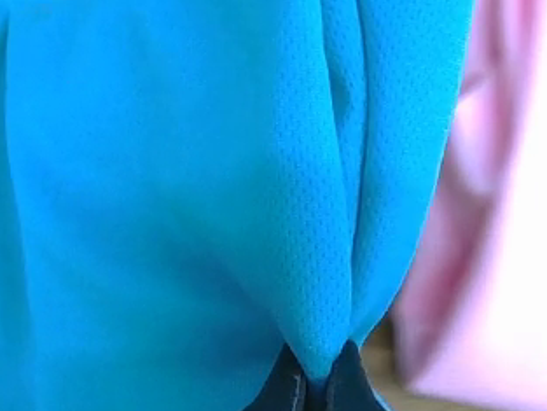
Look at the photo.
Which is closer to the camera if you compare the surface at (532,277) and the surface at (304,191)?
the surface at (304,191)

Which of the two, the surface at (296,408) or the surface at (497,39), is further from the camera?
the surface at (497,39)

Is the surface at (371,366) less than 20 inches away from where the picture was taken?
yes

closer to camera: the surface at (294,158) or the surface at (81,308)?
the surface at (294,158)

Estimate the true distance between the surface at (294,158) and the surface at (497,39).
roughly 6.9 inches

